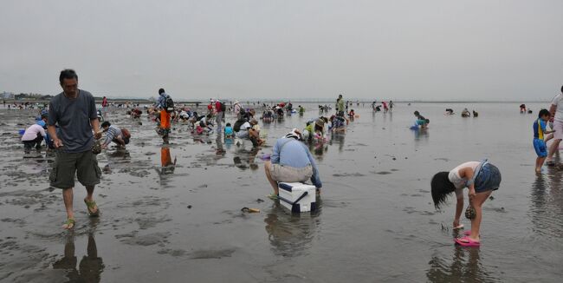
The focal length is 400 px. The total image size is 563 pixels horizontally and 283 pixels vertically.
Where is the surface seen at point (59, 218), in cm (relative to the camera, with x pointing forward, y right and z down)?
(625, -344, 119)

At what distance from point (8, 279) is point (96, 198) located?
3380mm

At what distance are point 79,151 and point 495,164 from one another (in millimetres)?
11229

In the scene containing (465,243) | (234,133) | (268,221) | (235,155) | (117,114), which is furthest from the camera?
(117,114)

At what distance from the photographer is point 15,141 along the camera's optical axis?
16641mm

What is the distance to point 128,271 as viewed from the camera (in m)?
4.43

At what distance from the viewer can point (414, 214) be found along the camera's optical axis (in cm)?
677

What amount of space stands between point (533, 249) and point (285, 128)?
21.4m

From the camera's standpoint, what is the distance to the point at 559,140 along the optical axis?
11.3 meters

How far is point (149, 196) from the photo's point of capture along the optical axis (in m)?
7.71

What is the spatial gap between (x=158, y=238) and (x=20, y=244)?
1.69m

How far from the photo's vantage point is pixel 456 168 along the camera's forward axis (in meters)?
5.52

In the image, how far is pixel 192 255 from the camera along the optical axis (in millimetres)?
4898

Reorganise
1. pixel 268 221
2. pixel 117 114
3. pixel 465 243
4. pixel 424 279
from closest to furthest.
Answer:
pixel 424 279 → pixel 465 243 → pixel 268 221 → pixel 117 114

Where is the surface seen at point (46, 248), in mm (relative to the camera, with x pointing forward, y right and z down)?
(5012, -2921, 1329)

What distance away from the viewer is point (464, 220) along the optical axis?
6434 millimetres

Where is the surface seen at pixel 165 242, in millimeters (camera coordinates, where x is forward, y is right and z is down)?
(5309, -1533, 1327)

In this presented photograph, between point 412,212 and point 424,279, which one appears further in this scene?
point 412,212

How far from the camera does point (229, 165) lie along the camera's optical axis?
11438mm

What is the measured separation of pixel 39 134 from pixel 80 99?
10.0 metres

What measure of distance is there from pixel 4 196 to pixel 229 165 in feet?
17.7

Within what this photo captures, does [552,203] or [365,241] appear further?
[552,203]

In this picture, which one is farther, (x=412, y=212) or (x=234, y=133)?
(x=234, y=133)
